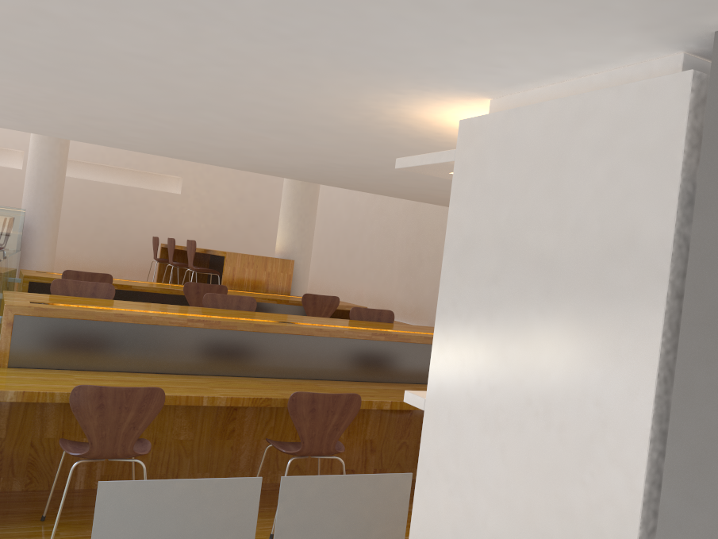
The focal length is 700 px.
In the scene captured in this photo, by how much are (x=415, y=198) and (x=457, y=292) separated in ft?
4.50

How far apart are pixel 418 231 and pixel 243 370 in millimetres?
5016

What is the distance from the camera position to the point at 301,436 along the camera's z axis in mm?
3376

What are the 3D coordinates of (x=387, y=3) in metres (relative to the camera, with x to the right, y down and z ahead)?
(0.03, -0.24, 0.62)

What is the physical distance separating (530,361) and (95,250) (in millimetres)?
10102

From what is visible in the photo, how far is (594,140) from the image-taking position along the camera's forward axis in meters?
0.71

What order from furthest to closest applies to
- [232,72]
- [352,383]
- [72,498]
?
[352,383] > [72,498] > [232,72]

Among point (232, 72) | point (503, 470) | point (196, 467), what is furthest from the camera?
point (196, 467)

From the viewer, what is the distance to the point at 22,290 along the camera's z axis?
5.62 m

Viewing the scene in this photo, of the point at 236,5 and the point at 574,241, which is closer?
the point at 236,5

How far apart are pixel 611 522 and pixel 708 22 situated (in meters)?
0.44

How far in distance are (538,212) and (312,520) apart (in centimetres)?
163

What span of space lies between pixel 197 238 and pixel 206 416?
7.12 metres

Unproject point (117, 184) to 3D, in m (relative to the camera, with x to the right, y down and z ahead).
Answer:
(-3.50, -1.23, 10.12)

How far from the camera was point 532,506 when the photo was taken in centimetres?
73

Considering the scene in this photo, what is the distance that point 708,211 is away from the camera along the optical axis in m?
0.59

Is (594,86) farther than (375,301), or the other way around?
(375,301)

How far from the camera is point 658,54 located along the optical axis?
670 millimetres

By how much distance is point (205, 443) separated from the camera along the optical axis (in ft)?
12.8

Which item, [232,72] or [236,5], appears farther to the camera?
[232,72]

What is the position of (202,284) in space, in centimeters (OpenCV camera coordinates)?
(-134, 13, 600)

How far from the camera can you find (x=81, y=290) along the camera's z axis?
4.44 meters

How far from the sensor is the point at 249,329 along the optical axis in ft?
13.2
